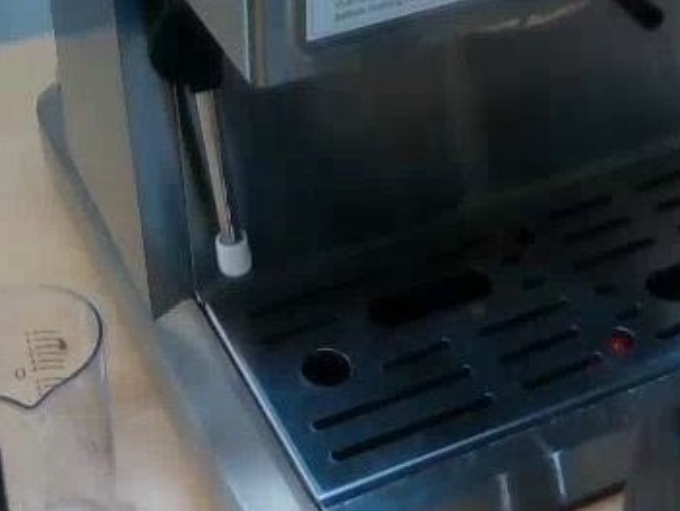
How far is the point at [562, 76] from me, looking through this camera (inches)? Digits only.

19.7

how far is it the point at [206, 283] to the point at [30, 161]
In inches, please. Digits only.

8.0

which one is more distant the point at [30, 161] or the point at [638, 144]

point at [30, 161]

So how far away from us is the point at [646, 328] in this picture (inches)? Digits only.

18.4

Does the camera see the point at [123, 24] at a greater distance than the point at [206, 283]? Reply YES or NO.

NO.

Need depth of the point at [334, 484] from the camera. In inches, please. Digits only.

16.0

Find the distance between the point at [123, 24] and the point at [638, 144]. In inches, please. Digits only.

10.3

